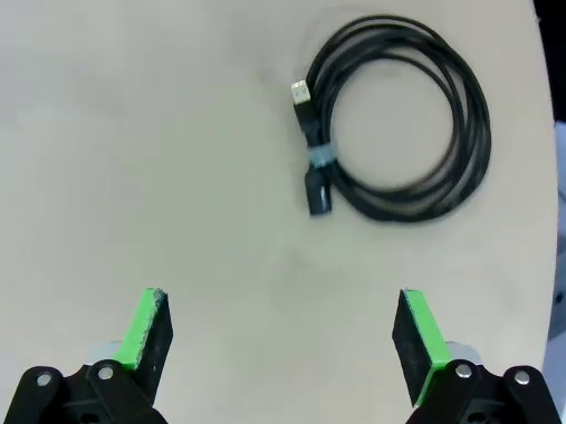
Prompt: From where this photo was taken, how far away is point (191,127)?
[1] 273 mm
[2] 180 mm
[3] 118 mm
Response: 1

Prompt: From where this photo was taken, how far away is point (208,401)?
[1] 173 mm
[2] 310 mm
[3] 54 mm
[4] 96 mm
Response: 2

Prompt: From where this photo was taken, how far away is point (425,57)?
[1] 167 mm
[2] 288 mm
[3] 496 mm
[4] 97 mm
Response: 2

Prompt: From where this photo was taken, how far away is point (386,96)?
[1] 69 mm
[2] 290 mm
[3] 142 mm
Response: 2

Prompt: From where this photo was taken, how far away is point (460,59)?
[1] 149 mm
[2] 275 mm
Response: 2

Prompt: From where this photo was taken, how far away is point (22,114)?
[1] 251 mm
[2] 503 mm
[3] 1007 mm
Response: 1

